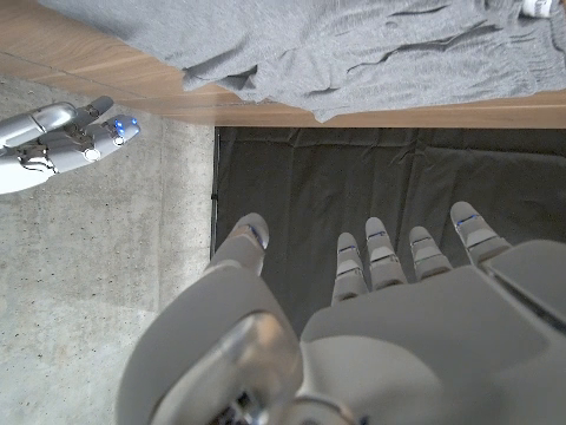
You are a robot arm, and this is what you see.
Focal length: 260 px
What's the camera's distance to pixel x=334, y=83? No need to be exact. About 17 inches.
how far away is pixel x=26, y=27 from the camera in this shot
No need to be exact. About 18 inches.
Pixel x=559, y=208 further away than pixel x=479, y=37? Return a boolean. True
Need depth of pixel x=310, y=171 from the camera. No need to be exact. About 35 inches.
What's the distance from my viewpoint to pixel x=214, y=23? No need to be exact. About 13 inches.
Compute the depth of pixel x=156, y=86 in camera coordinates. No need to be exact. About 27 inches.
Pixel x=156, y=86 is how far from pixel x=334, y=83? No need to be exact. About 18 inches.
